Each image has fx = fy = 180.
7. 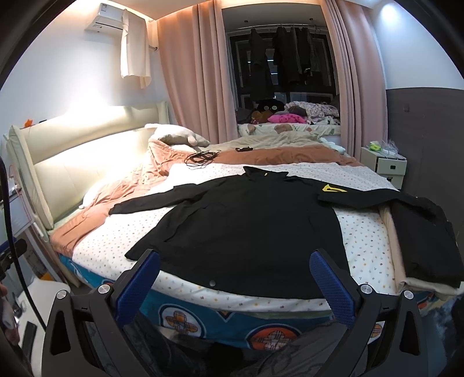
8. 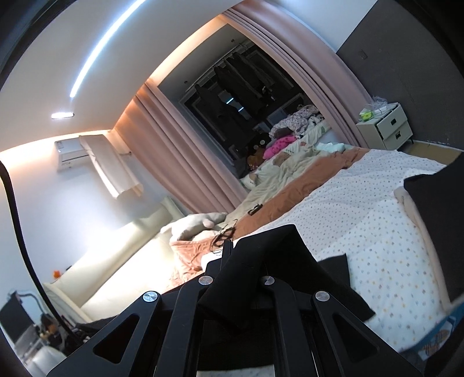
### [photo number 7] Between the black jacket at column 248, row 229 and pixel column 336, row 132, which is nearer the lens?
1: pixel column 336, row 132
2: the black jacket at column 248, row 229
2

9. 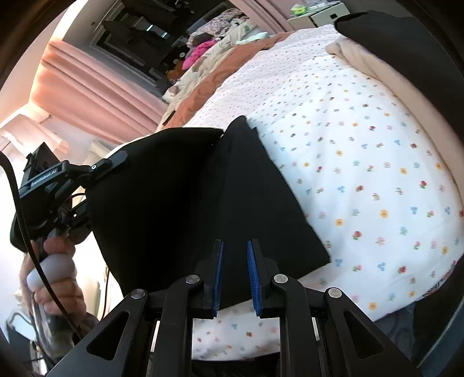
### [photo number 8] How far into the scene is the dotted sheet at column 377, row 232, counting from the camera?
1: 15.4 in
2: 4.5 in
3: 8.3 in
1

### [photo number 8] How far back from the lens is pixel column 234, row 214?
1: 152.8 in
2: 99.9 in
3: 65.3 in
3

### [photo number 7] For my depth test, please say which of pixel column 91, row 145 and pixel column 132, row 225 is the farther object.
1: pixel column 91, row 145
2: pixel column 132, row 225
1

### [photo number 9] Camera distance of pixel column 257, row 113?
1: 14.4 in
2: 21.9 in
1

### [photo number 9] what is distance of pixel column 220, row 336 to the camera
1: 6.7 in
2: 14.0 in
1

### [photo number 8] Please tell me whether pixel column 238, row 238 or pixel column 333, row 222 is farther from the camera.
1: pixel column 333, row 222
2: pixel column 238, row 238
2

